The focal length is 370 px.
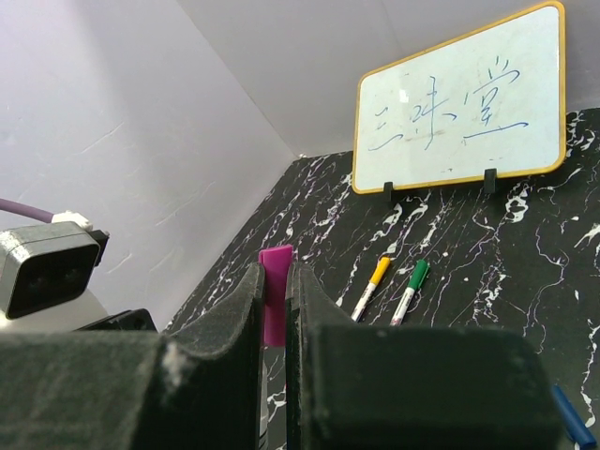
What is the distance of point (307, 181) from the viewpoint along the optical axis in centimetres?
81.4

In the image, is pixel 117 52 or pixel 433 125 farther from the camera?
pixel 117 52

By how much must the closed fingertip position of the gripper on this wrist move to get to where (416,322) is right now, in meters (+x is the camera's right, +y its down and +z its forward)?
(0.136, 0.087, 0.256)

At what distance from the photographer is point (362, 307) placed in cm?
45.7

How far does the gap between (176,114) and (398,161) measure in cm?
48.1

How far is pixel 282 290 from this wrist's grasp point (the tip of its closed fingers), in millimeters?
9

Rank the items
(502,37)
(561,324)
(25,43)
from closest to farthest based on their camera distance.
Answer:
(561,324) < (502,37) < (25,43)

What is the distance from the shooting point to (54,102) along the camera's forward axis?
0.634 metres

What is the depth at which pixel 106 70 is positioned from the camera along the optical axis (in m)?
0.684

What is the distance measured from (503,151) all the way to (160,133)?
622mm

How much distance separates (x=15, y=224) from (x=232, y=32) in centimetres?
53.7

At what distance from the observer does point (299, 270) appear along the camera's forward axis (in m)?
0.131

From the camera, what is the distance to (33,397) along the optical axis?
30 mm

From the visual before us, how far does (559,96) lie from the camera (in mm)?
415

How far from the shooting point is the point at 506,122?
45.2 centimetres

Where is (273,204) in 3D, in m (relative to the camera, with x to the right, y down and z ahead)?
(-0.061, -0.053, 0.830)

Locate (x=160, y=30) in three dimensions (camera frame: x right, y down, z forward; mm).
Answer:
(-284, -402, 742)

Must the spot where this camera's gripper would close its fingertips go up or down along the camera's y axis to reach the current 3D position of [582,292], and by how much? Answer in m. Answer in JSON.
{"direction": "down", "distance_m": 0.040}

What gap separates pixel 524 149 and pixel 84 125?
70.3 cm

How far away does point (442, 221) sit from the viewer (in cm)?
48.9

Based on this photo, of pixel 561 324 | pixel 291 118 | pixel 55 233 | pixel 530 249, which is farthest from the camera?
pixel 291 118

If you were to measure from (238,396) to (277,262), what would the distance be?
0.080 metres

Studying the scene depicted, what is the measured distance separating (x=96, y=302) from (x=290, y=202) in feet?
1.937

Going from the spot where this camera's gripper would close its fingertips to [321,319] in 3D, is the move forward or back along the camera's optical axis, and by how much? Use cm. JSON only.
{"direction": "back", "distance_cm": 6.2}

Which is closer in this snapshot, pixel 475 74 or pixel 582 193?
pixel 582 193

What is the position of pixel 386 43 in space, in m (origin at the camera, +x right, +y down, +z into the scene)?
(0.140, -0.300, 0.595)

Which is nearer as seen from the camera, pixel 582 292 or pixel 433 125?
pixel 582 292
